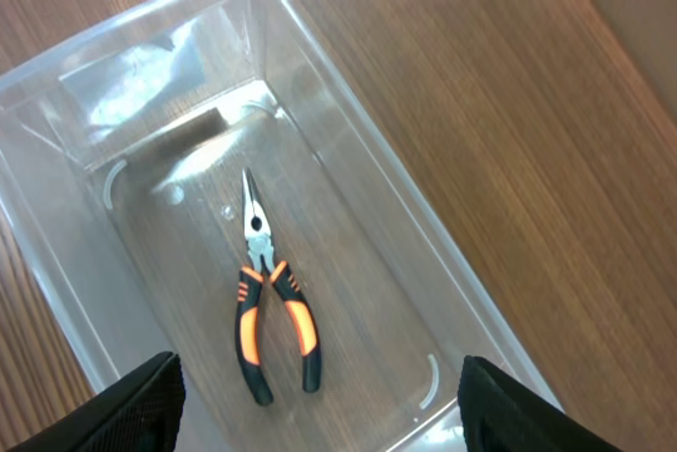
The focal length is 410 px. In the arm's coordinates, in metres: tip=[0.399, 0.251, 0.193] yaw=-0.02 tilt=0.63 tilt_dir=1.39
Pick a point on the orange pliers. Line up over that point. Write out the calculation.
Orange pliers: pixel (256, 225)
Going straight down, the gripper lands at: (288, 326)
Offset right in the picture ≈ -0.025 m
Offset up in the picture ≈ 0.073 m
Picture right, in the arm's axes = (cos(yaw), sin(yaw)) = (cos(-0.02), sin(-0.02)) = (1.000, -0.020)
Picture up, in the arm's axes = (-sin(yaw), cos(yaw)) = (0.020, 1.000)
Move = offset right × picture right + offset up × picture up = -0.025 × (1.000, -0.020) + 0.073 × (0.020, 1.000) = (-0.024, 0.073) m
Target = tip + move = (0.399, 0.251) + (-0.024, 0.073) = (0.375, 0.324) m
Length of the move = √((-0.024)² + 0.073²) = 0.077 m
Lined up already (within 0.02 m)? 0.077 ≥ 0.02, so no
